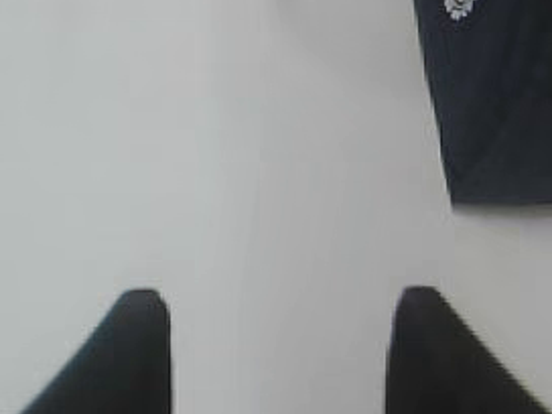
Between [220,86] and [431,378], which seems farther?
[220,86]

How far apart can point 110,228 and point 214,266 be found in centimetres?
4.8

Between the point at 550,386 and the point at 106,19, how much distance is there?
258 millimetres

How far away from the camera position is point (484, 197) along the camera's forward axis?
391mm

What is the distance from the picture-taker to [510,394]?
93 millimetres

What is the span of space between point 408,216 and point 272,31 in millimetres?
115

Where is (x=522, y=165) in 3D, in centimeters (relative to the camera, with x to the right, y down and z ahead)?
(8.9, -1.5, 36.2)

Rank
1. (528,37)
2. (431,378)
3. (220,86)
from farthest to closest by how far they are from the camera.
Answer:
(220,86) → (528,37) → (431,378)

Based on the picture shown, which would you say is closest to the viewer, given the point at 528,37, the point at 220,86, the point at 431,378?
the point at 431,378

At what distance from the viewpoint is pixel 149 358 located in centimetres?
10.1

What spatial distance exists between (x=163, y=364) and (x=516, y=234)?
0.309 m

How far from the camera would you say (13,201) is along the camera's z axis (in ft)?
1.393

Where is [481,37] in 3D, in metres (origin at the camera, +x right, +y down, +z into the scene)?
(0.075, -0.062, 0.362)

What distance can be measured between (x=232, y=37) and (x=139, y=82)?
4.9 centimetres

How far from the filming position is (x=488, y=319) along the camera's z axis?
15.12 inches

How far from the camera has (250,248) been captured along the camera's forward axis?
1.330ft

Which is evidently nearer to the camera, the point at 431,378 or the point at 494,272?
the point at 431,378

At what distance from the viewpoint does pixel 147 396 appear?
100mm

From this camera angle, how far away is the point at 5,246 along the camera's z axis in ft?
1.357

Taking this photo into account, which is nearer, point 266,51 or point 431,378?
point 431,378

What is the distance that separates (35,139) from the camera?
44.0cm

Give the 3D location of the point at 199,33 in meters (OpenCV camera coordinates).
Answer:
(-0.036, -0.082, 0.464)

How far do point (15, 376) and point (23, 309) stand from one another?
0.089 ft
